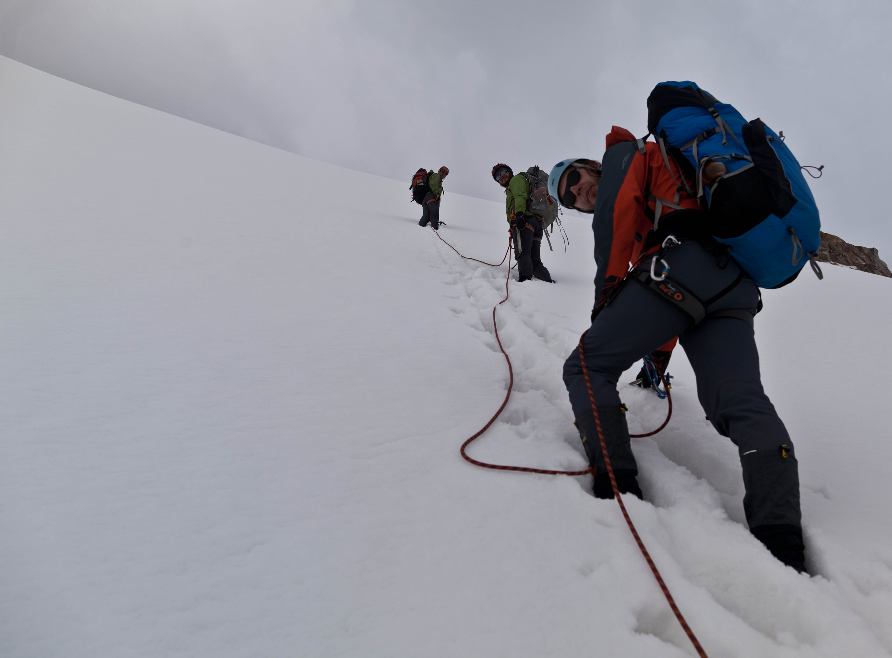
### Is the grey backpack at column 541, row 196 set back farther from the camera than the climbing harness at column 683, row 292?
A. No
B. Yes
B.

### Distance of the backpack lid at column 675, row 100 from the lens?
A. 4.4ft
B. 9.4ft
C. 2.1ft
A.

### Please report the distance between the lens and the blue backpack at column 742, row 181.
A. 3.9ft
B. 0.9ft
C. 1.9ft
A.

